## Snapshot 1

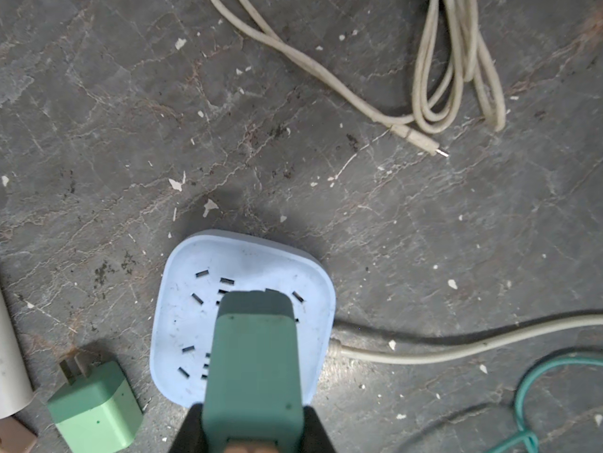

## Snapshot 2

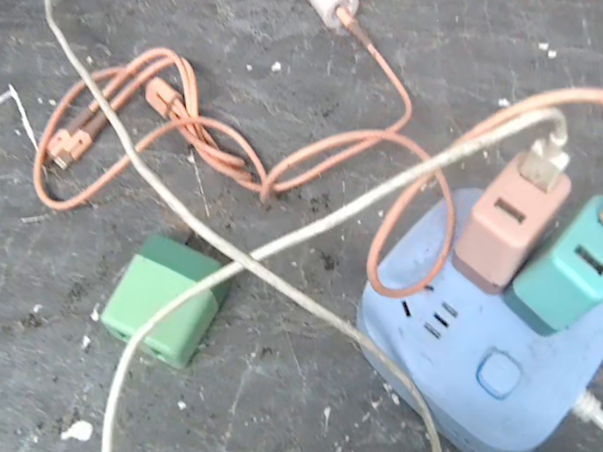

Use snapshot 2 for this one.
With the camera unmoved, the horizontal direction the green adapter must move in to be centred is right.
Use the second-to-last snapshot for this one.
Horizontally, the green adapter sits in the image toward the left.
